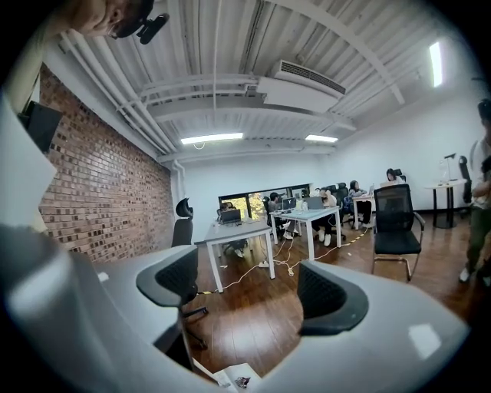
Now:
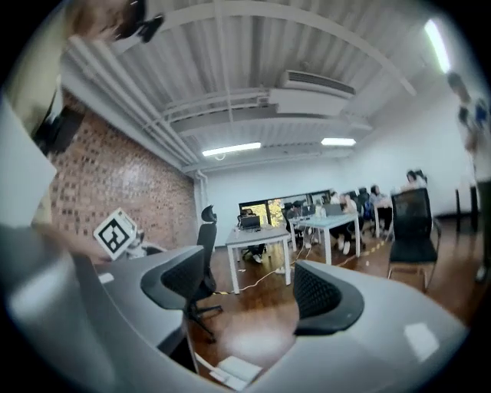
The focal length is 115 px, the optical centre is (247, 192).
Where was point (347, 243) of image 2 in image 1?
[328, 235]
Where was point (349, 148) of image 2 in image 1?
[331, 146]
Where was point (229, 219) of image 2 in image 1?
[206, 214]
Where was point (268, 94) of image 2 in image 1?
[258, 82]
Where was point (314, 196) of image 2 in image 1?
[294, 190]
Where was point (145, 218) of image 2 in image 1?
[115, 214]
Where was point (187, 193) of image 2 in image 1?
[163, 186]
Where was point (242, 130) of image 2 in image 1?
[225, 119]
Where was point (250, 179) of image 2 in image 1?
[231, 172]
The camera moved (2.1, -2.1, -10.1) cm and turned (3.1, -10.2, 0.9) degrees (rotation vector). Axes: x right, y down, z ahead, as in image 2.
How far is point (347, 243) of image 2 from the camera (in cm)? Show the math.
Same point in image 1: (328, 235)
Lens distortion: too large to triangulate
Estimated depth ≈ 155.9 cm
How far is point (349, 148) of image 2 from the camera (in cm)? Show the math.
Same point in image 1: (331, 146)
Lens distortion: too large to triangulate
Estimated depth ≈ 317.0 cm
